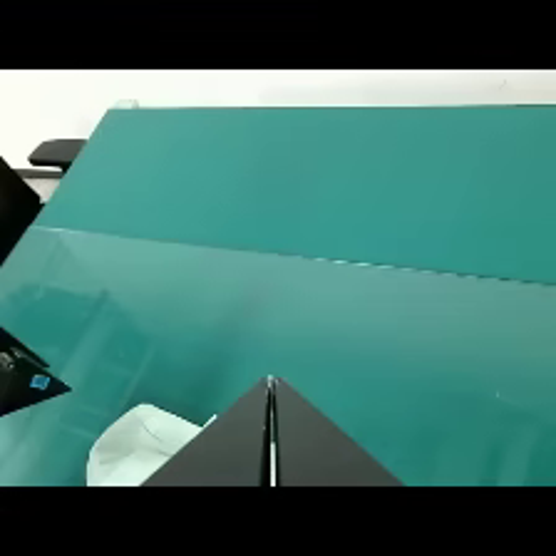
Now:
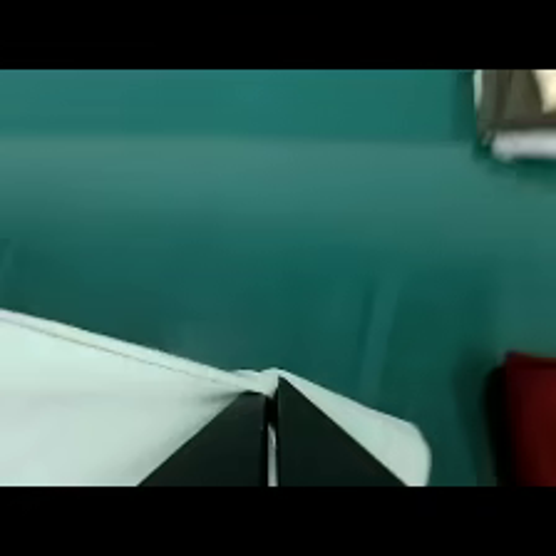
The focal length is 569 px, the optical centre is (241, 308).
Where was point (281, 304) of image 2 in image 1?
[475, 429]
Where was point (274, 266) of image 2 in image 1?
[468, 391]
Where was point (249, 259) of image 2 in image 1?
[443, 380]
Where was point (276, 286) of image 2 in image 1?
[470, 411]
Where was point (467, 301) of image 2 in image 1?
out of view
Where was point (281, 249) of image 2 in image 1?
[477, 376]
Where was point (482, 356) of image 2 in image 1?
out of view
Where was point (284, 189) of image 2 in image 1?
[481, 321]
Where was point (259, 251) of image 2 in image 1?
[454, 375]
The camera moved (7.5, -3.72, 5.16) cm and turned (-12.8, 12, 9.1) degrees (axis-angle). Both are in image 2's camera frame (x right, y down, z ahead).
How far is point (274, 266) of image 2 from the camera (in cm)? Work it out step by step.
Same point in image 1: (468, 391)
Lens distortion: small
With the camera's turn undone = (468, 391) rotated by (12.8, -12, -9.1) degrees = (338, 237)
Parallax in x = 338 − 274 = 64 px
Pixels from centre = 338 − 241 = 97 px
Depth = (focal length × move right − pixels from centre × move ahead) ÷ parallax = (569 × 7.5 − 97 × 5.16) ÷ 64 = (4267.5 − 500.52) ÷ 64 = 3766.98 ÷ 64 = 58.9 cm
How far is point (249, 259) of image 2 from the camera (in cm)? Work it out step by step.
Same point in image 1: (443, 380)
Lens distortion: small
With the camera's turn undone = (443, 380) rotated by (12.8, -12, -9.1) degrees = (315, 230)
Parallax in x = 315 − 249 = 66 px
Pixels from centre = 315 − 241 = 74 px
Depth = (focal length × move right − pixels from centre × move ahead) ÷ parallax = (569 × 7.5 − 74 × 5.16) ÷ 66 = (4267.5 − 381.84) ÷ 66 = 3885.66 ÷ 66 = 58.9 cm
